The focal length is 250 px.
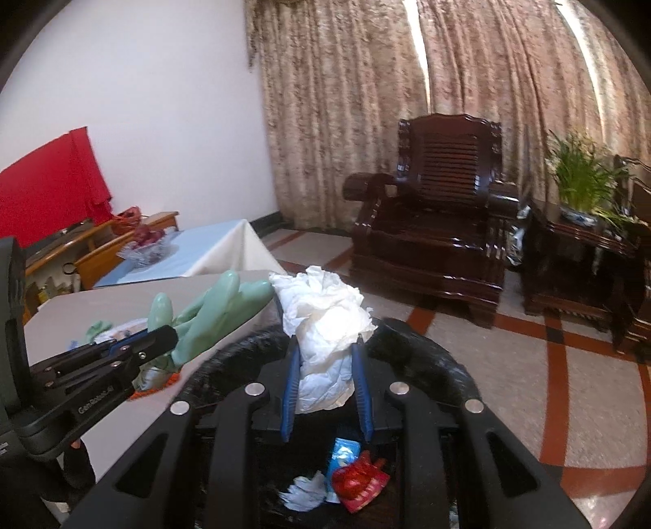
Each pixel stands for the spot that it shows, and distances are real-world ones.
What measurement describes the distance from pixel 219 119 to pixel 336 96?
1.124 meters

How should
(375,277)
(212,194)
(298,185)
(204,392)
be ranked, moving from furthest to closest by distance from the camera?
(298,185) > (212,194) > (375,277) > (204,392)

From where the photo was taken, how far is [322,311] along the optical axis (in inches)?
4.56

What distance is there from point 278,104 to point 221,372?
103.25 inches

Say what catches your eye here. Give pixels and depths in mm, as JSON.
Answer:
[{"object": "crumpled white tissue wad", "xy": [325, 325], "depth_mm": 115}, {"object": "blue packet", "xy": [344, 451], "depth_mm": 382}, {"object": "blue cloth", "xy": [191, 252], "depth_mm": 813}, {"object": "red wrapper", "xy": [358, 484], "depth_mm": 286}, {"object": "dark wooden armchair", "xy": [431, 244], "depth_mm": 996}, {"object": "bin", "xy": [431, 350], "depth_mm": 265}]

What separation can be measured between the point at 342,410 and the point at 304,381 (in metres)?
0.309

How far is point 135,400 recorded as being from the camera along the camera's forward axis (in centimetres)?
25.7

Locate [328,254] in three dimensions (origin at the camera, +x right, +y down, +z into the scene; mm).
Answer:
(18, -173, 1911)

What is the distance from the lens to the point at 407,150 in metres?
1.428

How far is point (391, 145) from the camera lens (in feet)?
5.447

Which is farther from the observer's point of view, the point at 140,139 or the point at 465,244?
the point at 140,139

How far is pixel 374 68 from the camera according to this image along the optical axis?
4.584ft

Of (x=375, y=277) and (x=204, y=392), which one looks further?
(x=375, y=277)

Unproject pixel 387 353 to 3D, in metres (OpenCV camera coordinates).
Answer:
(0.078, 0.095, 0.297)

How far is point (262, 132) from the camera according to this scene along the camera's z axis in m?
2.340

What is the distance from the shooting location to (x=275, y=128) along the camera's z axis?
2237mm

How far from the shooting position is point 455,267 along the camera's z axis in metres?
0.974

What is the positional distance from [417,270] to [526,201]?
1051 mm
